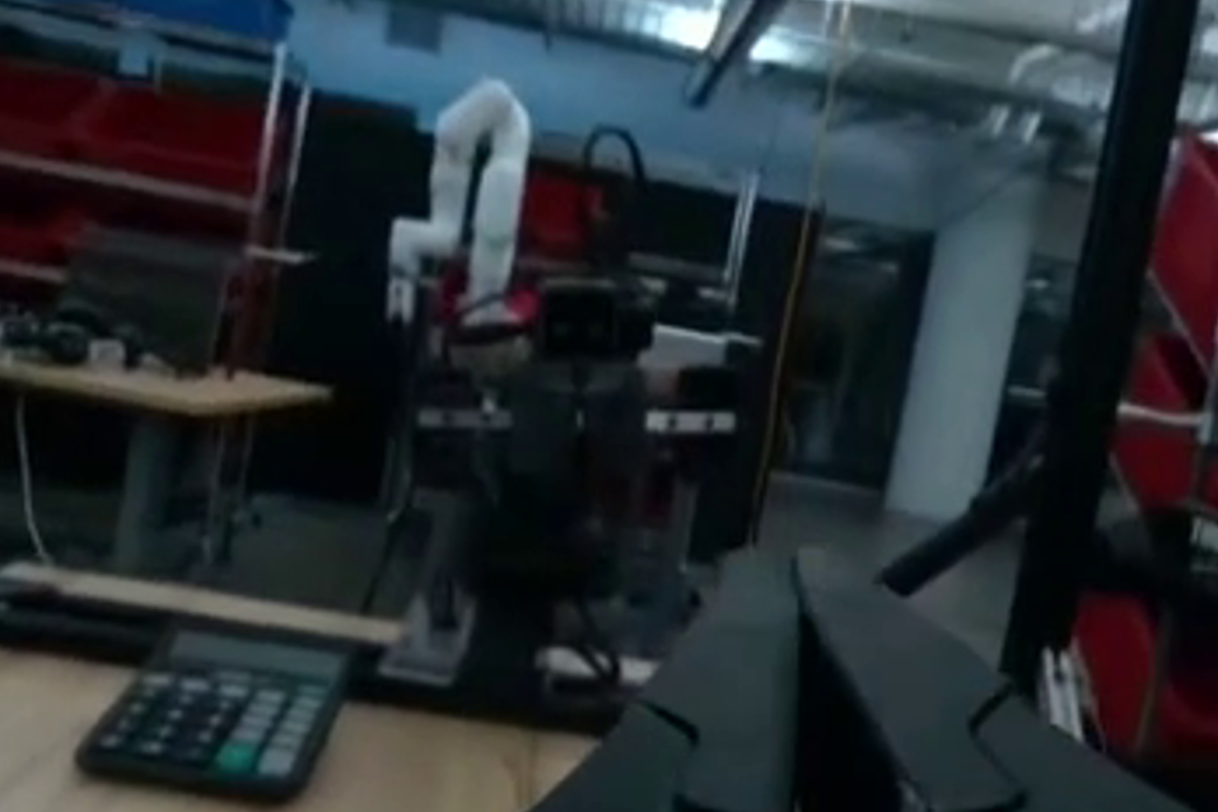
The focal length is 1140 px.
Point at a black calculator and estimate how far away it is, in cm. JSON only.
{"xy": [218, 719], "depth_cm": 63.3}
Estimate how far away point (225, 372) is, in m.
3.001
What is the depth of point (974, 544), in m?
0.767
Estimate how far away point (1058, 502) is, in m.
0.773
